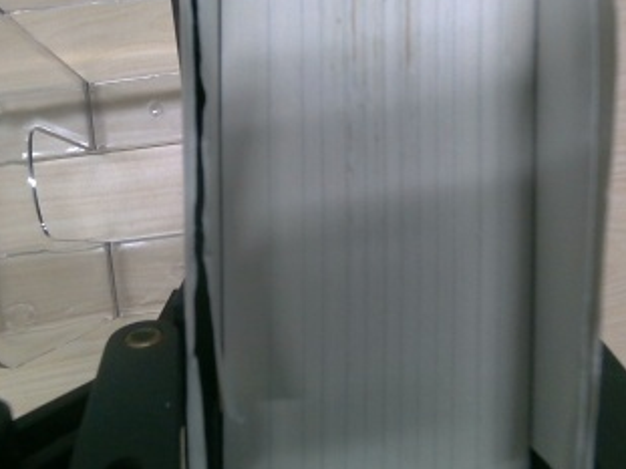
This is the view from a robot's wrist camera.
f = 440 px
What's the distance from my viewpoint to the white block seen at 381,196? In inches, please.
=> Approximately 2.6 in.
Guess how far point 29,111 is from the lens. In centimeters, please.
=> I'd estimate 24.9 cm.
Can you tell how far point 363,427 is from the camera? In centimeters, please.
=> About 6.6 cm from the camera.
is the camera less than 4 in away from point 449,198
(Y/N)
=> Y.
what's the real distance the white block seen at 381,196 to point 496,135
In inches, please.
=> Looks like 0.7 in.
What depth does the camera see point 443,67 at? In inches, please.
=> 2.5 in from the camera.
